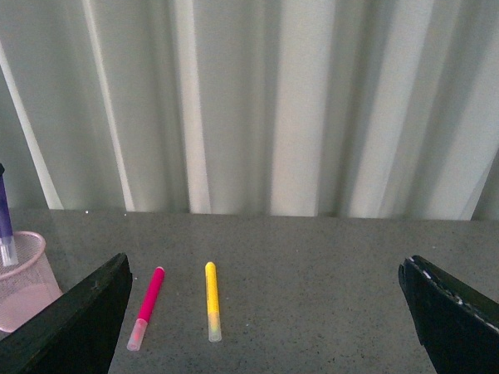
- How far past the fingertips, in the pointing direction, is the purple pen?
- 9.9 inches.
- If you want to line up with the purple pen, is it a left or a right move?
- Left.
